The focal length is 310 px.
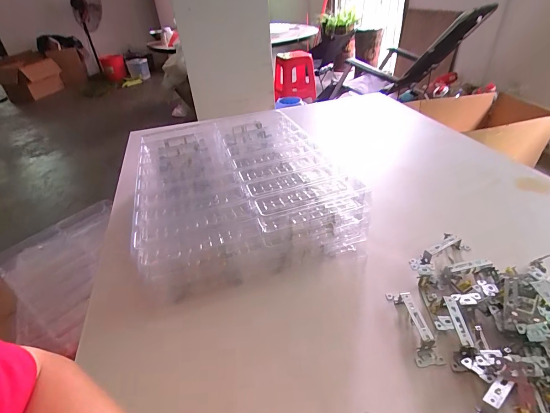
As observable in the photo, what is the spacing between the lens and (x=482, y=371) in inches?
13.32

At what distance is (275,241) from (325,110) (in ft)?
2.909

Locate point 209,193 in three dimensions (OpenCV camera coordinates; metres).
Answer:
(-0.108, -0.022, 0.519)

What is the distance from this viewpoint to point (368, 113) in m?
1.238

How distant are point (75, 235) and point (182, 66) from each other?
1412 mm

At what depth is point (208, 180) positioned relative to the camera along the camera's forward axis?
583 millimetres

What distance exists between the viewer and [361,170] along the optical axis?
128.8cm

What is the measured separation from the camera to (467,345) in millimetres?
361

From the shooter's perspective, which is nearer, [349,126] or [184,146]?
[184,146]

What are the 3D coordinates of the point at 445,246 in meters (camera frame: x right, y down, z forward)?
(0.266, 0.063, 0.488)

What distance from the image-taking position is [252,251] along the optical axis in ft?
1.492

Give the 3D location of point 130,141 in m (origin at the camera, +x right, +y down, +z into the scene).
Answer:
(-0.445, -0.200, 0.966)

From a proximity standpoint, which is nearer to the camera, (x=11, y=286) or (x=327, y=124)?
(x=11, y=286)

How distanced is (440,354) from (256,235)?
271mm

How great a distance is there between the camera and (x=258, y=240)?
1.466 feet

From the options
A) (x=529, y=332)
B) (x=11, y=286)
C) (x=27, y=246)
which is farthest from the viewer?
(x=27, y=246)

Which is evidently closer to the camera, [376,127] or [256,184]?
[256,184]

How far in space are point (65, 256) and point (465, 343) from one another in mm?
948

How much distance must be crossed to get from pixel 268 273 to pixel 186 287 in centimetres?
12.1

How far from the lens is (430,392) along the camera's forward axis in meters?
0.343

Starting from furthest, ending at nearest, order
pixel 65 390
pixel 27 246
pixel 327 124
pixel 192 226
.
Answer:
pixel 327 124
pixel 27 246
pixel 192 226
pixel 65 390

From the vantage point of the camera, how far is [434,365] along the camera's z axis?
36.7 cm

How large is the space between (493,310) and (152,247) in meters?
0.451
